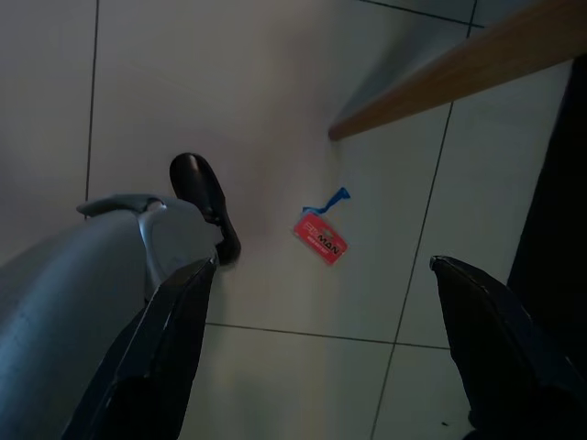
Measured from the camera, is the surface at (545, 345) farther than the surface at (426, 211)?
no
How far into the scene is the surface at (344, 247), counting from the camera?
Somewhere near 663mm.
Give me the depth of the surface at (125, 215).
Its depth is about 228mm.
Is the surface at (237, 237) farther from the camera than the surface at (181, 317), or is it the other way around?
The surface at (237, 237) is further away.
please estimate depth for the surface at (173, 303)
Around 82mm.
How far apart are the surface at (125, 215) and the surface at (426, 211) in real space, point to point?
Estimated: 566mm.
